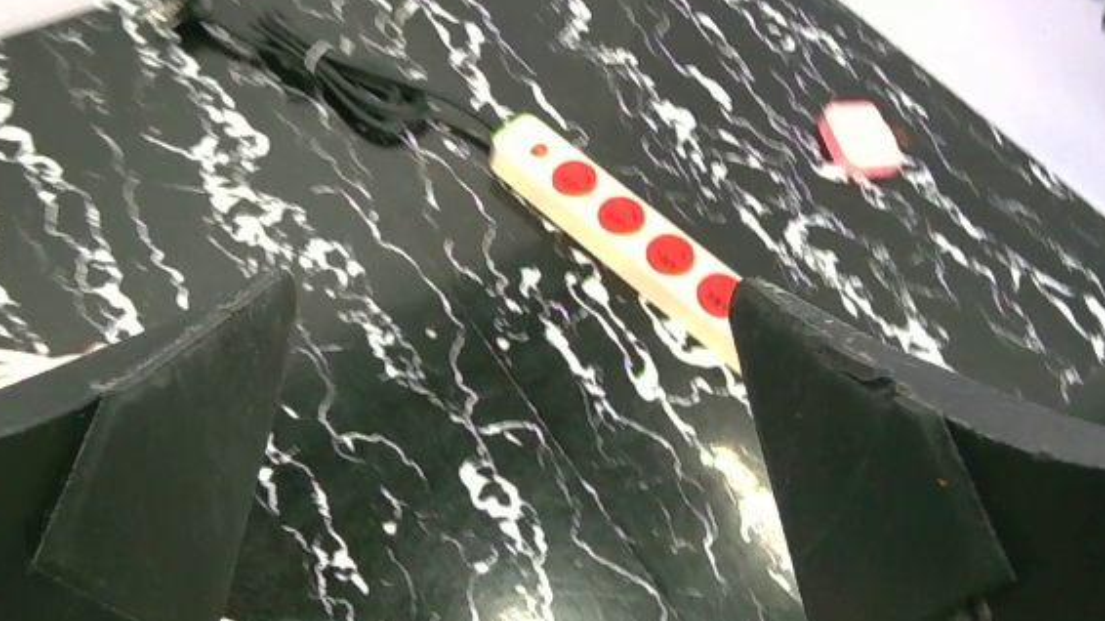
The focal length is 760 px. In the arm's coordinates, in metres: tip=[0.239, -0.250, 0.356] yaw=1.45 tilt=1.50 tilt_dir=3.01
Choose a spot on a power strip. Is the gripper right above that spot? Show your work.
Power strip: pixel (629, 227)
Spot straight below the gripper: (444, 597)
Error right in the image: about 0.114 m
Error up in the image: about 0.237 m
Image right, in the arm's axes = (cos(yaw), sin(yaw)) = (cos(1.45), sin(1.45)) = (0.121, 0.993)
Image up, in the arm's axes = (-sin(yaw), cos(yaw)) = (-0.993, 0.121)
Move = error right * image right + error up * image up = 0.114 * (0.121, 0.993) + 0.237 * (-0.993, 0.121) = (-0.222, 0.142) m
Goal = tip + move = (0.239, -0.250) + (-0.222, 0.142) = (0.017, -0.108) m
Length of the move = sqrt((-0.222)^2 + 0.142^2) = 0.264 m
Lined up (within 0.02 m)? 0.264 >= 0.02, so no
